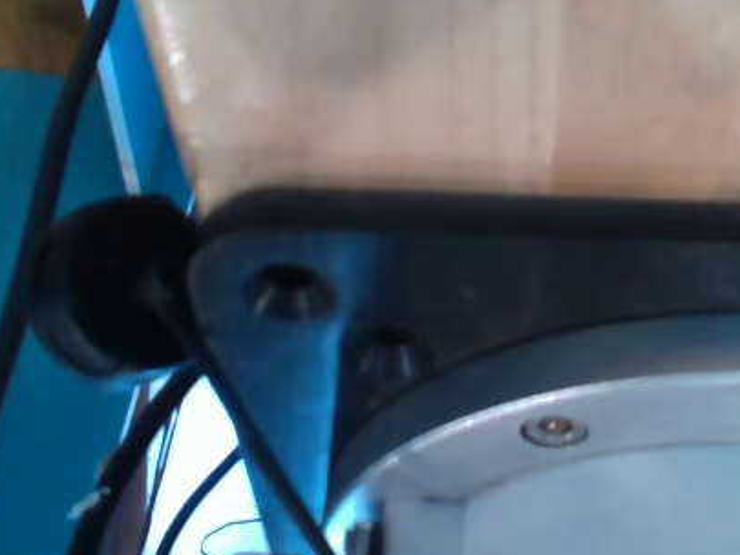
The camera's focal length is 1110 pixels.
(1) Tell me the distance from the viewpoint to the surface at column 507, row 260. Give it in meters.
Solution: 0.130
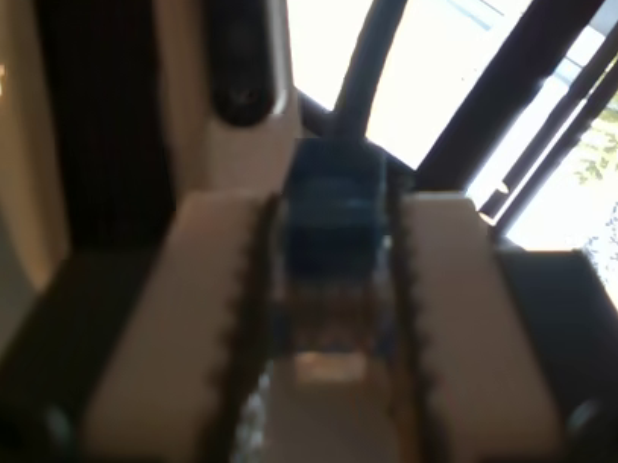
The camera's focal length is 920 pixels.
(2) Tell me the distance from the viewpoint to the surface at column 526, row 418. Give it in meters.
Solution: 0.075
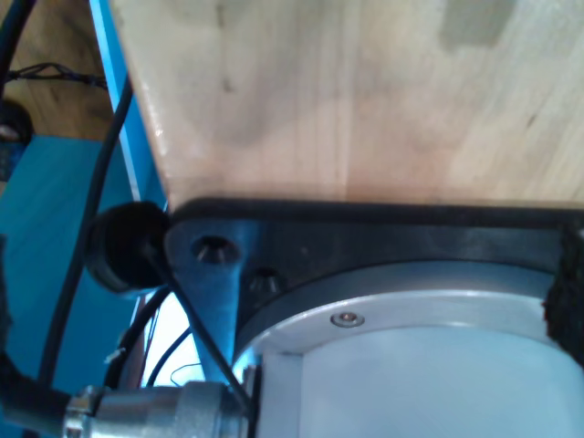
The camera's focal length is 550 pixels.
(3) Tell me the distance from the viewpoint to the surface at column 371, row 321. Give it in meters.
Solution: 0.140
